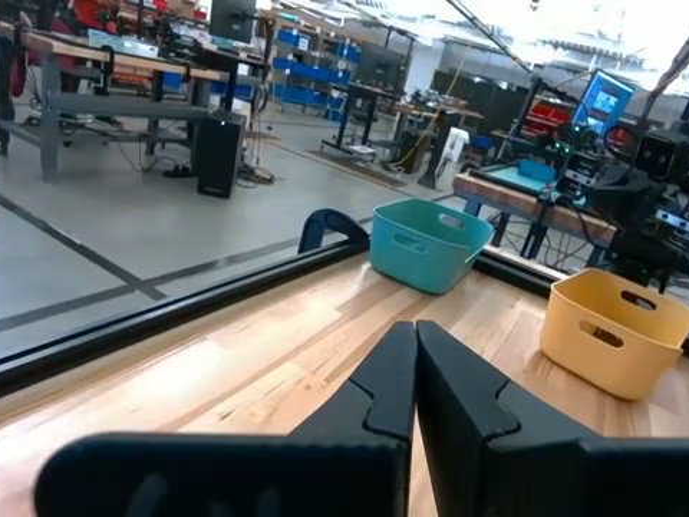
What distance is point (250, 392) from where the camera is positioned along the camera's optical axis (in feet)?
1.188

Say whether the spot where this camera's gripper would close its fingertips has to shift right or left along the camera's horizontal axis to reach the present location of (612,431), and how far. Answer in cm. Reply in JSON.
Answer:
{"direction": "right", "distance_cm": 23.6}

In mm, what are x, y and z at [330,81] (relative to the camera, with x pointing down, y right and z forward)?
(-1962, -141, 5179)

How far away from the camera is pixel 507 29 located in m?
4.463

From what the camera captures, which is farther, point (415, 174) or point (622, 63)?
point (415, 174)

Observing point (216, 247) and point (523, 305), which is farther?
point (216, 247)

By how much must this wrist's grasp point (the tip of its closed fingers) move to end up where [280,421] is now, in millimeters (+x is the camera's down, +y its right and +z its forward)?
(99, -64, 232)

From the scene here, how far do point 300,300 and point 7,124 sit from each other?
3487 millimetres

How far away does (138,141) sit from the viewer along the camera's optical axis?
146.88 inches

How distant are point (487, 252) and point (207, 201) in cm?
295.8

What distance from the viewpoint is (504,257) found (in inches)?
31.40

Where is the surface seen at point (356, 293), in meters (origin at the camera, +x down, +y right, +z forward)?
(0.043, 0.016, 0.572)

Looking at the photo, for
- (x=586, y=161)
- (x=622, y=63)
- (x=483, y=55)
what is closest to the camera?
(x=586, y=161)

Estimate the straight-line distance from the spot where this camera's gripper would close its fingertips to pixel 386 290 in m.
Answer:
0.496

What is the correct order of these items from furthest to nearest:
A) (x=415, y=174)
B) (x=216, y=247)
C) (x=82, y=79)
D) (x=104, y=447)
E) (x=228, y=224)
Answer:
(x=415, y=174)
(x=82, y=79)
(x=228, y=224)
(x=216, y=247)
(x=104, y=447)

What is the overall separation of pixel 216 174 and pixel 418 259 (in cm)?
319.0

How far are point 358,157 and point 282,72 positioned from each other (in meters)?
1.230

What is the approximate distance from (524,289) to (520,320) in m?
0.131

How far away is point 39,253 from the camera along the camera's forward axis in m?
2.238

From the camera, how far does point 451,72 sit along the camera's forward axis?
4.853 meters

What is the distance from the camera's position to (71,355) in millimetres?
348

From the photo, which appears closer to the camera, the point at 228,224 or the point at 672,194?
the point at 672,194

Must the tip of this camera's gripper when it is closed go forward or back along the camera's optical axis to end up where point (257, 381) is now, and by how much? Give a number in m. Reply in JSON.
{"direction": "forward", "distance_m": 0.268}

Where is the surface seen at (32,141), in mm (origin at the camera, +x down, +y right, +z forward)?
(-747, -1987, 3093)

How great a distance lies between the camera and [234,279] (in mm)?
491

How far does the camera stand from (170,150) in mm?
4127

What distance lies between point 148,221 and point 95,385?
274.5 cm
